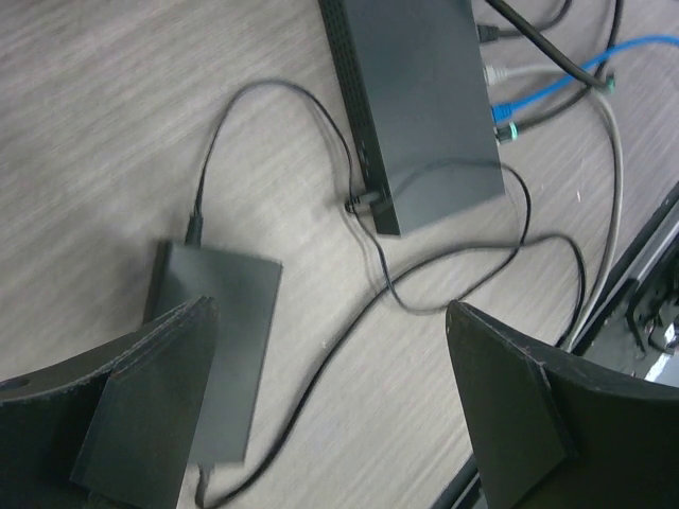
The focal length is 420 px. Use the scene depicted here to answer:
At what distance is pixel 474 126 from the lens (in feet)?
0.926

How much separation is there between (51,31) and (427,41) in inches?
7.90

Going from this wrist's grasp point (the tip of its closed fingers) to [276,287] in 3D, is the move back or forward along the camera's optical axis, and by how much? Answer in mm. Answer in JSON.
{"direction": "forward", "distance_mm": 61}

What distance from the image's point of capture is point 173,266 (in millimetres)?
185

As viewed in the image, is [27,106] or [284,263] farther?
[284,263]

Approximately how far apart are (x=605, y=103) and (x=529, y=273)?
0.600 feet

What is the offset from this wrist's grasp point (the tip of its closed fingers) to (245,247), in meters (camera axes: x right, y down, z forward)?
(-0.051, -0.023, 0.089)

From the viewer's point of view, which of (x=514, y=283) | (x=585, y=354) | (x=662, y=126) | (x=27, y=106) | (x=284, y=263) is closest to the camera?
(x=27, y=106)

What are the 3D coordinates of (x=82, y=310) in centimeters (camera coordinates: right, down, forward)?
(-12.6, 2.6, 20.1)

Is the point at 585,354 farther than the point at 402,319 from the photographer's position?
Yes

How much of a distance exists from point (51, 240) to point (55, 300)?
0.094ft

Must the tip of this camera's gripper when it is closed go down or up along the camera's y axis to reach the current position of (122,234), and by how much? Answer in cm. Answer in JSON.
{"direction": "up", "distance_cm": 2.9}

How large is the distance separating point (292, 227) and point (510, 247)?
0.636 feet

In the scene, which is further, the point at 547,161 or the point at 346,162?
the point at 547,161

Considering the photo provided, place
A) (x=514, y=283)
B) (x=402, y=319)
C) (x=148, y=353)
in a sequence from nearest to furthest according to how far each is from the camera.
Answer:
1. (x=148, y=353)
2. (x=402, y=319)
3. (x=514, y=283)

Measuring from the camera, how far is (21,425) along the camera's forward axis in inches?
2.22

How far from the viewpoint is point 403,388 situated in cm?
30.4

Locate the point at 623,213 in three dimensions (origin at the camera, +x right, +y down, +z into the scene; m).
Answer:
(0.294, -0.045, 0.428)

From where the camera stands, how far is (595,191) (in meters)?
0.401

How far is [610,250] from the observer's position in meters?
0.413

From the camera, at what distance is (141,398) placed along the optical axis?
0.091 m

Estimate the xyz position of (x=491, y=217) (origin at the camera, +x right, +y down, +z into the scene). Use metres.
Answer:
(0.121, -0.031, 0.334)

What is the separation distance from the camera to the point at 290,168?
0.811ft

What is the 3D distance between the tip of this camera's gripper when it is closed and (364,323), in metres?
0.137

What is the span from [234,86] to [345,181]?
85 mm

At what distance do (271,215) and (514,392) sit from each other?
179 mm

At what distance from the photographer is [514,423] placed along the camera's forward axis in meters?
0.093
